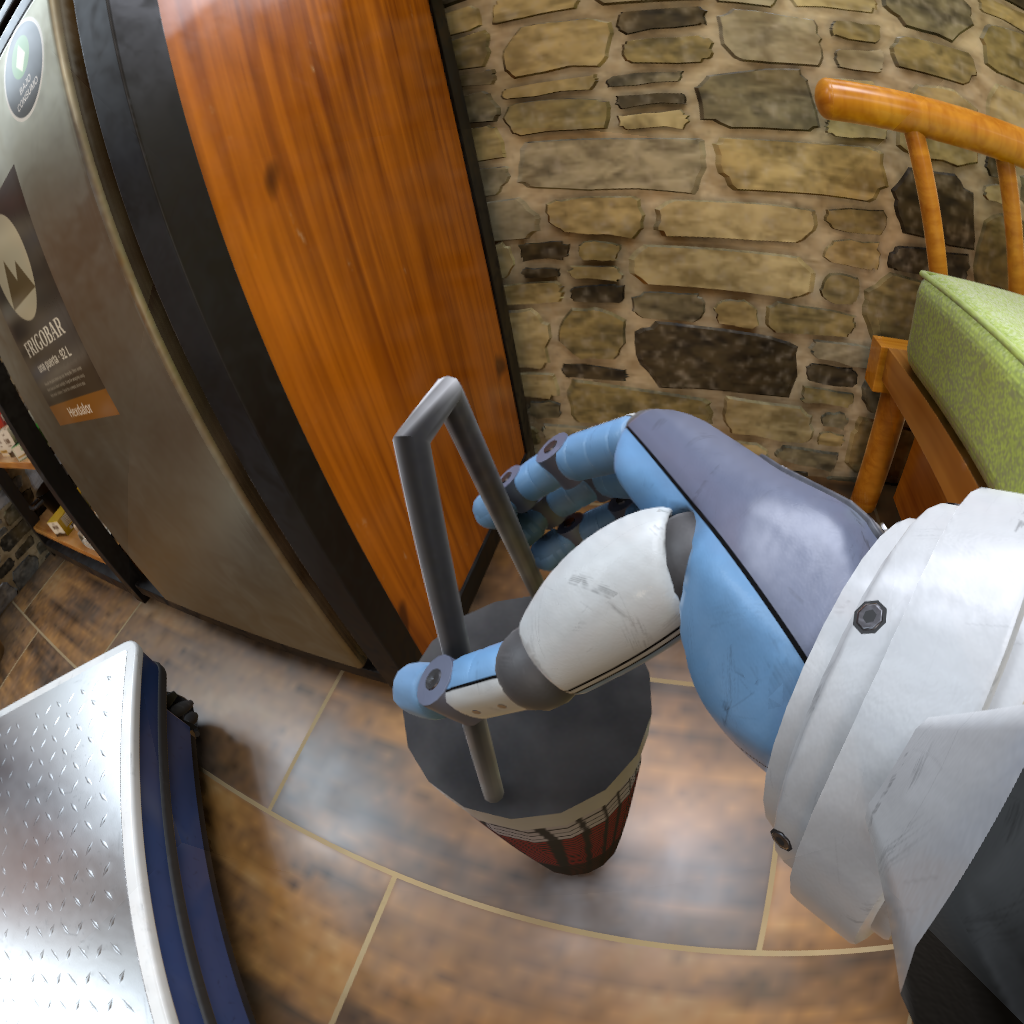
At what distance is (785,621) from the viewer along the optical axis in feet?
0.180

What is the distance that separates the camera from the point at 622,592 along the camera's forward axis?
0.078m

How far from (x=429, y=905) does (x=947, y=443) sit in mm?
699

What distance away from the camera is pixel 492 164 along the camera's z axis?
0.566 meters

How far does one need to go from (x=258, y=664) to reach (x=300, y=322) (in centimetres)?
54.7

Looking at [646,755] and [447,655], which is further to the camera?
[646,755]

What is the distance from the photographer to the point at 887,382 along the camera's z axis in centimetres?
49.3

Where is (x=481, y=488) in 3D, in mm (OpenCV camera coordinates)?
(-9, -7, 139)

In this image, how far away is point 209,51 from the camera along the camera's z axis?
176 millimetres

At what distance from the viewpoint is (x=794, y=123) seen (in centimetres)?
39.7

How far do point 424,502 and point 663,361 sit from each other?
2.261ft

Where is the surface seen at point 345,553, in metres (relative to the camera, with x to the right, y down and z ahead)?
(-0.144, 0.036, 0.406)

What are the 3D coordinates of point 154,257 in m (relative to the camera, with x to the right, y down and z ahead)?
(-0.223, -0.159, 0.219)

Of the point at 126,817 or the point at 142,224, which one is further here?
the point at 126,817

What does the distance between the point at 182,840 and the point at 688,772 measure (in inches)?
22.03

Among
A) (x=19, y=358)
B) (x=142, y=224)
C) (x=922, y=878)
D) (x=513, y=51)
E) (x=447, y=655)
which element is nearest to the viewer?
(x=922, y=878)

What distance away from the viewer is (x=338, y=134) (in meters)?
0.317

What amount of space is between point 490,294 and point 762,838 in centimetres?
75.8

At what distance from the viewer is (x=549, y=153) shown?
1.747 ft

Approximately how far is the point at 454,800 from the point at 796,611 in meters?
0.156

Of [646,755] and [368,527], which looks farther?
[646,755]

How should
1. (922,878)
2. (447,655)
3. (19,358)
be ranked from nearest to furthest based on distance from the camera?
(922,878), (447,655), (19,358)

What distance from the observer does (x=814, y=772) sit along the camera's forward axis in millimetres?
40
